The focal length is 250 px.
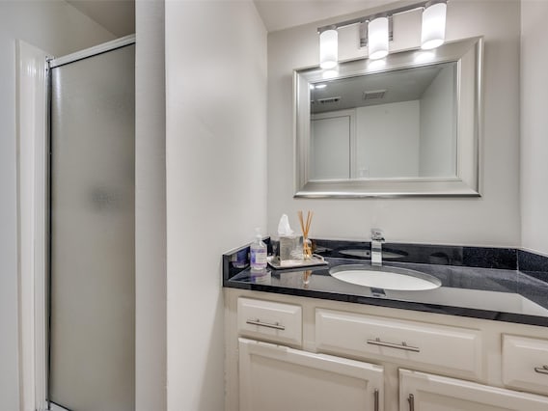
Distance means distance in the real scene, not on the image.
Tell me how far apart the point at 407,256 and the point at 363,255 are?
0.20 m

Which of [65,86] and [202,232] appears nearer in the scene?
[202,232]

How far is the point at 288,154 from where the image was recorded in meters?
1.44

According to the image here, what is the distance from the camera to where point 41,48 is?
3.45ft

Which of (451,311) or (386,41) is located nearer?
(451,311)

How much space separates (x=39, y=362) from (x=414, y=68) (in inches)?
85.8

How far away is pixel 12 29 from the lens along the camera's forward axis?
37.2 inches

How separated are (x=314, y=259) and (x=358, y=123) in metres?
0.75

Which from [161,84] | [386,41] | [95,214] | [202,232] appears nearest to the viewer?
[161,84]

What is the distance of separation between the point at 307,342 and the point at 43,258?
1.16m

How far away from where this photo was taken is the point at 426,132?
125cm

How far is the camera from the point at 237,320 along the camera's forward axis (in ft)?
3.12

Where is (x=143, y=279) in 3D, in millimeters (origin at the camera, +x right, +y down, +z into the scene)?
(-380, 213, 695)

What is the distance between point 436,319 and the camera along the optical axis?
758mm

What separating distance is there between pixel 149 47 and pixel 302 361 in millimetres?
1097

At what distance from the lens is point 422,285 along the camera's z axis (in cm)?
106

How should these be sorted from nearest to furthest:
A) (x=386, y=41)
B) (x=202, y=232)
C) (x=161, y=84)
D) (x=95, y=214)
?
(x=161, y=84) < (x=202, y=232) < (x=95, y=214) < (x=386, y=41)

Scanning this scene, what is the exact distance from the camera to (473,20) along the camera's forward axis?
1170 mm

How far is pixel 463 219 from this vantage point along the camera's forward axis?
1201 mm

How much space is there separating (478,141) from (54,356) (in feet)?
6.98

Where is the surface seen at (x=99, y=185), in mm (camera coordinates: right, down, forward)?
(-712, -81, 969)

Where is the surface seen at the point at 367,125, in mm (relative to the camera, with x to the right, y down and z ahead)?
(480, -415, 1315)
